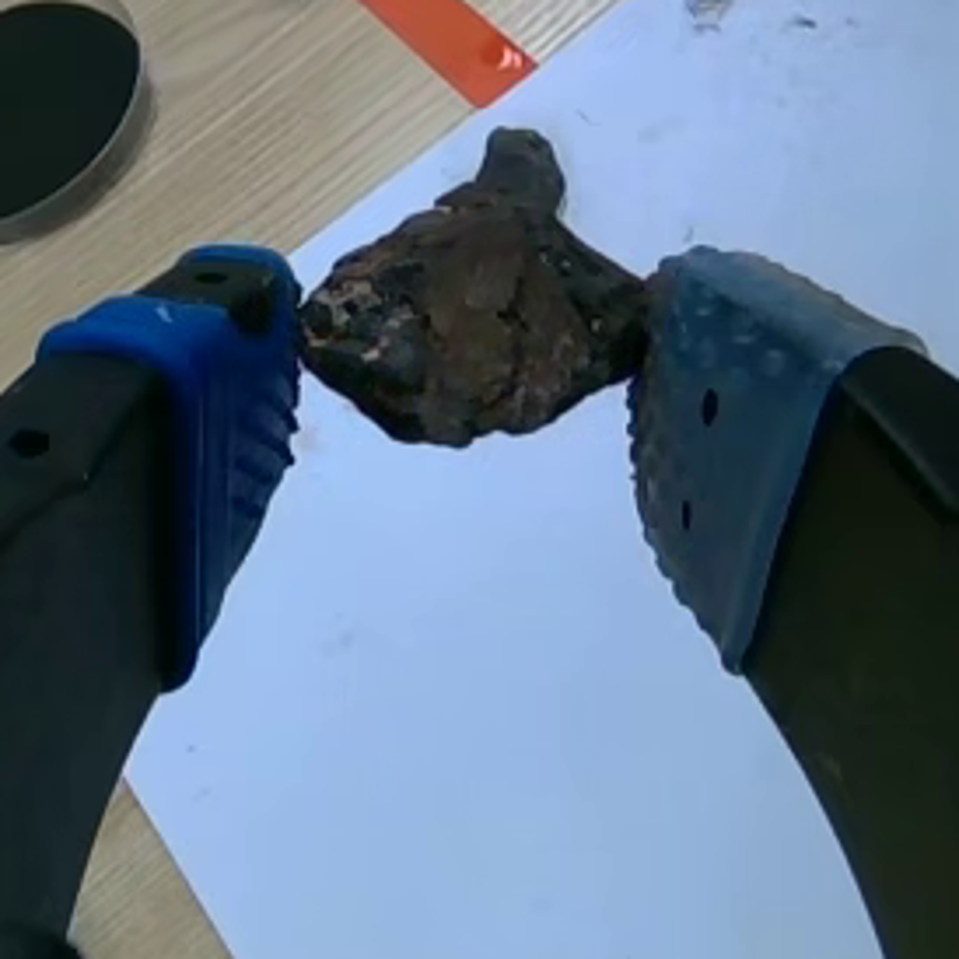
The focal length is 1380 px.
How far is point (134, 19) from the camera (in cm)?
39.5
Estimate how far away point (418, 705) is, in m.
0.28
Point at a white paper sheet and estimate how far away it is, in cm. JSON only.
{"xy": [505, 852], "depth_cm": 26.7}
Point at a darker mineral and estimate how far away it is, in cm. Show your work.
Location: (477, 320)
Endpoints: (367, 415), (580, 238)
Size in the image = sqrt((580 - 367)**2 + (415 - 238)**2) = 277 px
Actual size ~ 3.0 cm
Distance from the camera = focal length * actual size / size in the image = 1380 * 3.0 / 277 = 14.9 cm
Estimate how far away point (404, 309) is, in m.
0.14
